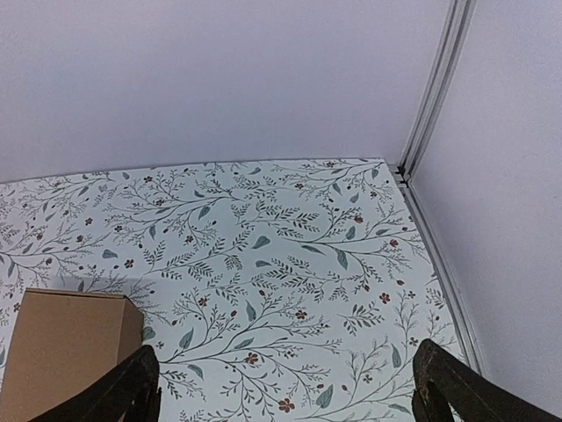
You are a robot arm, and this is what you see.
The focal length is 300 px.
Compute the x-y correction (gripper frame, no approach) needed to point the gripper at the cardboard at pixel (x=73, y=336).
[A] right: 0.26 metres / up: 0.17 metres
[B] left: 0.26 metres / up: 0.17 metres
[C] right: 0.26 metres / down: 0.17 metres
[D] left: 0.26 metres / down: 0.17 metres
D
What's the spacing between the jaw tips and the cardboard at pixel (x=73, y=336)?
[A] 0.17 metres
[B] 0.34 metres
B
